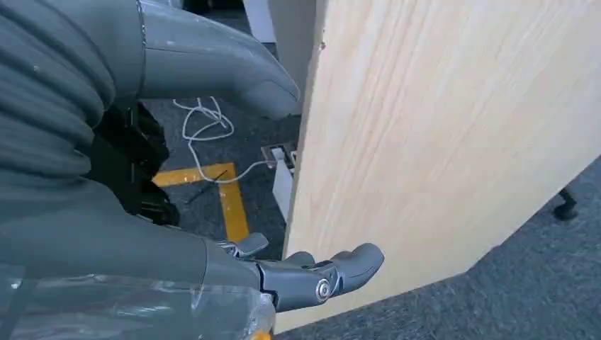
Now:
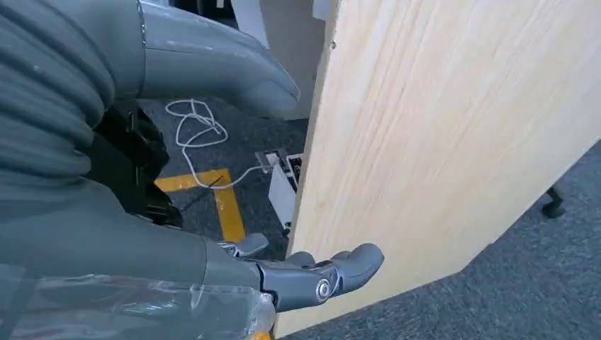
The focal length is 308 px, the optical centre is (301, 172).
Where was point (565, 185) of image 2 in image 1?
[580, 187]
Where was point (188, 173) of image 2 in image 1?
[194, 166]
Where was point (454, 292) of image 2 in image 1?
[457, 293]
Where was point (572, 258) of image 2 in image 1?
[583, 262]
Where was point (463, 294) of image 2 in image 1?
[466, 296]
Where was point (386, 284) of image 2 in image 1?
[387, 284]
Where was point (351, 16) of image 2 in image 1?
[341, 15]
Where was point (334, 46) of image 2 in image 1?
[323, 46]
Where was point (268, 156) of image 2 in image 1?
[273, 151]
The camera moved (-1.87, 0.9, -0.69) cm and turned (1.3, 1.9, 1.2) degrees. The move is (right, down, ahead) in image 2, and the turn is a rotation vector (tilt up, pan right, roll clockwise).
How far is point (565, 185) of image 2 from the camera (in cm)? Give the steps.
Same point in image 1: (580, 187)
Lens distortion: small
Without the rotation = (580, 187) rotated by (-1.3, -1.9, -1.2) degrees = (563, 188)
Disparity in y = 188 − 185 = 3 px, too small to triangulate
Depth by eye ≈ 127.4 cm
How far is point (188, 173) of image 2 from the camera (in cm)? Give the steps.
Same point in image 1: (194, 166)
Lens distortion: small
Without the rotation = (194, 166) rotated by (-1.3, -1.9, -1.2) degrees = (182, 175)
Disparity in x = 182 − 188 = -6 px, too small to triangulate
Depth by eye ≈ 104.3 cm
